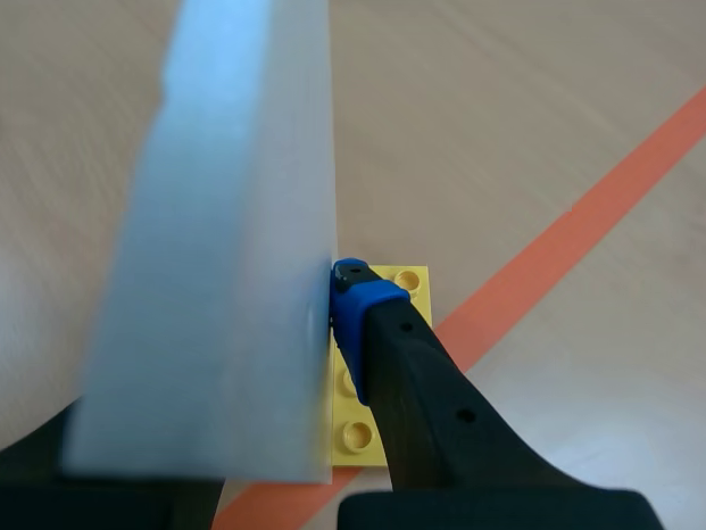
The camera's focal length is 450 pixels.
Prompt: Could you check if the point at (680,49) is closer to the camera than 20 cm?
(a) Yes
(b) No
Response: b

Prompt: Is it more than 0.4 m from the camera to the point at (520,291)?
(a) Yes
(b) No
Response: b

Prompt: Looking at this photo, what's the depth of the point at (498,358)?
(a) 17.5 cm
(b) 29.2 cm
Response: a

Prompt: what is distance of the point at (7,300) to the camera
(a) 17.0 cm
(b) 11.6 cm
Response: a

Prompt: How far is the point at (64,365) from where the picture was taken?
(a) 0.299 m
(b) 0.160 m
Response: b

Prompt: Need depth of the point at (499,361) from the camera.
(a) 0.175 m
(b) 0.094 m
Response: a

